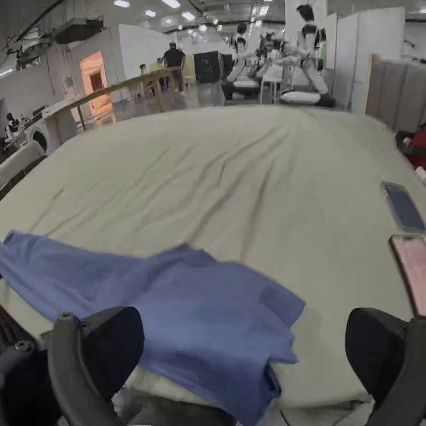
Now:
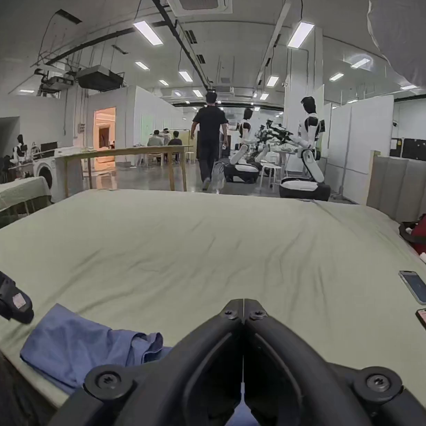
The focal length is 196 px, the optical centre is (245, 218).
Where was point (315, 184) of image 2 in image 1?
[317, 96]
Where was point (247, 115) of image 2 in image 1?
[241, 29]
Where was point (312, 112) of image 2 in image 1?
[310, 20]
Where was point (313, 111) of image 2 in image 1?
[310, 18]
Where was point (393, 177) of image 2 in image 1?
[392, 83]
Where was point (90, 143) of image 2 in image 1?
[81, 92]
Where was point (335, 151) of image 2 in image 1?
[343, 64]
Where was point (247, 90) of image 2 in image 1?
[245, 6]
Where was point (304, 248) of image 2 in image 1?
[263, 149]
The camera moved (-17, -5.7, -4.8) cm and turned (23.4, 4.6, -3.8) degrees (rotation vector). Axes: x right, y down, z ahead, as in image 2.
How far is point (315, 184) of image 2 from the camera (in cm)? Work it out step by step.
In image 1: (317, 96)
Lens distortion: too large to triangulate
Depth by eye ≈ 250.1 cm
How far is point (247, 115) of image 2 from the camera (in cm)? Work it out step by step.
In image 1: (241, 29)
Lens distortion: too large to triangulate
Depth by eye ≈ 360.2 cm
